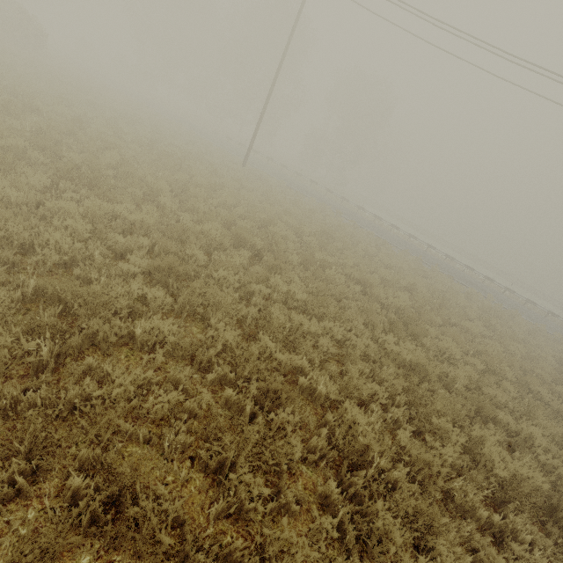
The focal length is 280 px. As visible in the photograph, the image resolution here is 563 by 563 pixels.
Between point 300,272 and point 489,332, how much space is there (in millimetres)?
10044

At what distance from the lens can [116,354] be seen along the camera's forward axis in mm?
3930

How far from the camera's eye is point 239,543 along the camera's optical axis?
2455mm

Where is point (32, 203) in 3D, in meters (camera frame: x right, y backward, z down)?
(-4.92, -5.55, -1.54)

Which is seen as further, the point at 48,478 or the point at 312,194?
the point at 312,194

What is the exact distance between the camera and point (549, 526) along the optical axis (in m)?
4.23

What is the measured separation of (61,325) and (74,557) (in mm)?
2484

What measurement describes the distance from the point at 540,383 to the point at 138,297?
1255cm

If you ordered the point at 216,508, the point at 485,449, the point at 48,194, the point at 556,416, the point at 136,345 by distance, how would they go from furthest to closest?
the point at 556,416 > the point at 48,194 > the point at 485,449 > the point at 136,345 > the point at 216,508

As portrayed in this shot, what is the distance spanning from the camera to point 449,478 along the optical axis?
4.30 metres

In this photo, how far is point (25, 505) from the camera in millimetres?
2369

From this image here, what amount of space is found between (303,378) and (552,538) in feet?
13.9

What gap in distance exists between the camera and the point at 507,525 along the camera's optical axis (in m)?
4.09

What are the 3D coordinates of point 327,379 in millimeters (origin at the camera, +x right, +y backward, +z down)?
(741, -4516, 1573)

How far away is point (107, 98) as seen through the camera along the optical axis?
19.7 meters

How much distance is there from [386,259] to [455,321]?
190 inches

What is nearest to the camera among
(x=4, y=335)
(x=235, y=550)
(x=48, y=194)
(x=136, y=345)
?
(x=235, y=550)

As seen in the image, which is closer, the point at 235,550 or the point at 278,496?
the point at 235,550

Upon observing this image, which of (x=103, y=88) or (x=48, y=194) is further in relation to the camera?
(x=103, y=88)
